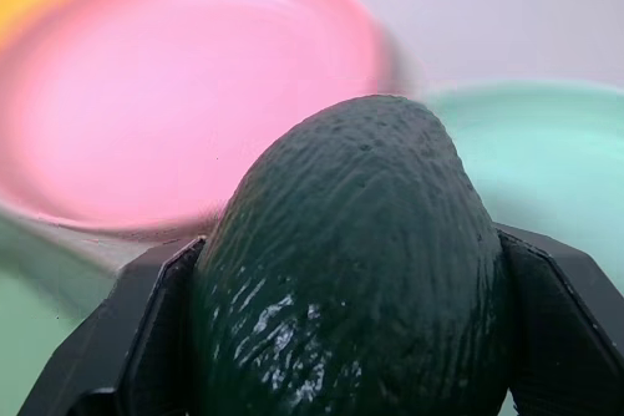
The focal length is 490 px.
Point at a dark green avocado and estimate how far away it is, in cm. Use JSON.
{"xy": [354, 321], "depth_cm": 6.3}
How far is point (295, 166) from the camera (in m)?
0.081
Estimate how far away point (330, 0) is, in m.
0.265
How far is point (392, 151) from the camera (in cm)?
8.2
